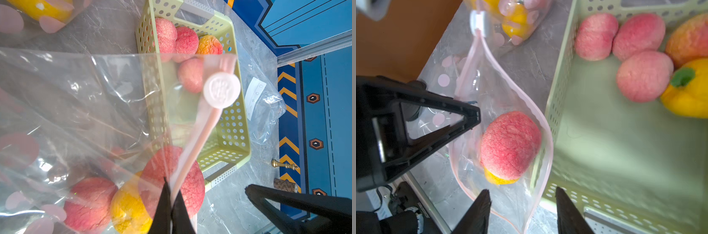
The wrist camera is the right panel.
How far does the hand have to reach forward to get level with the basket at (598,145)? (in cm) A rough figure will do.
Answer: 13 centimeters
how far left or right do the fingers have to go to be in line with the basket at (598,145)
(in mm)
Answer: Right: 122 millimeters
